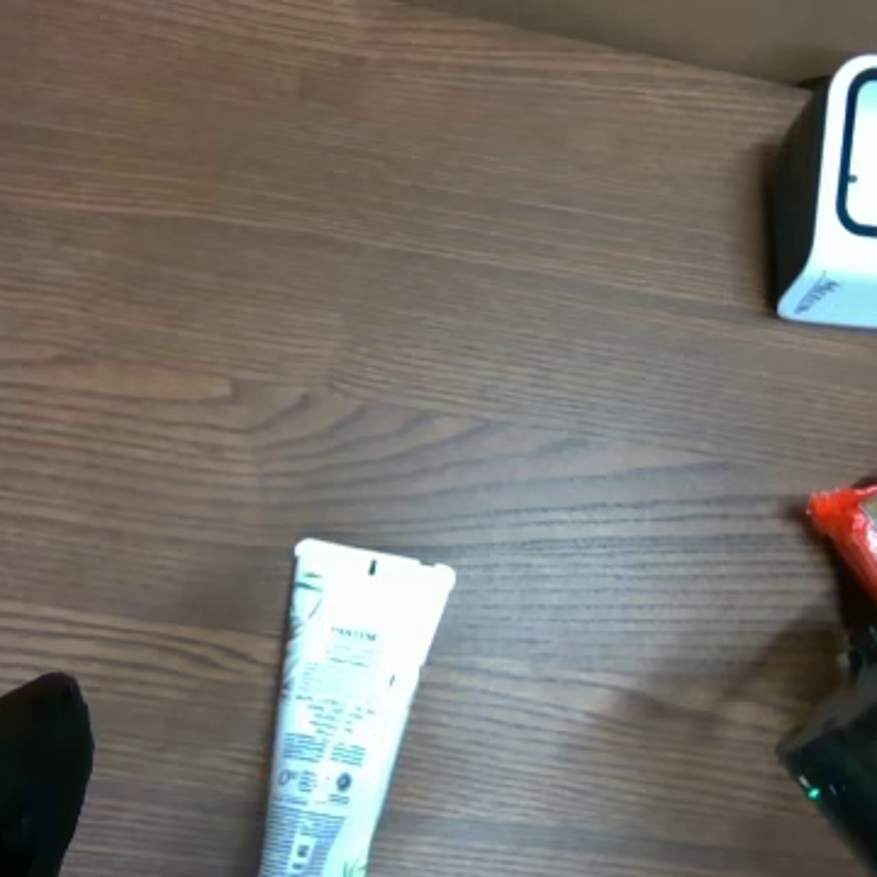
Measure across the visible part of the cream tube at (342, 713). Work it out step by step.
Physical size ≈ 5.7 cm
Endpoints: (278, 706), (406, 721)
Size in pixels = √((406 - 278)² + (721 - 706)²) = 129 px
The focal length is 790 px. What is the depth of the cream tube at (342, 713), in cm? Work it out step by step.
Distance from the camera = focal length × physical size / size in pixels = 790 × 5.7 / 129 = 34.9 cm
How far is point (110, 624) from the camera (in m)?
0.37
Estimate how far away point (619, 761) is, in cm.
38.4
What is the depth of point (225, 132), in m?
0.44
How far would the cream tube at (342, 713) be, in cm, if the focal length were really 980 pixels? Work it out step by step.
Distance from the camera = focal length × physical size / size in pixels = 980 × 5.7 / 129 = 43.3 cm
